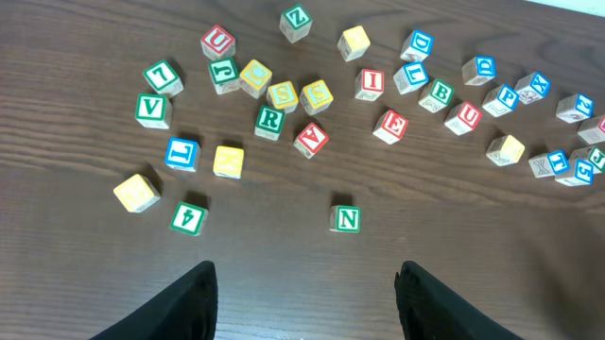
> To slide the red-faced cube at pixel [391, 126] until it touches the yellow cube at pixel [230, 155], which way, left or right, must the red-faced cube at pixel [391, 126] be pushed as seen in the image?
left
> Would pushing the yellow cube at pixel [230, 155] to the right, as seen from the camera, move it toward the red-faced cube at pixel [391, 126]?
yes
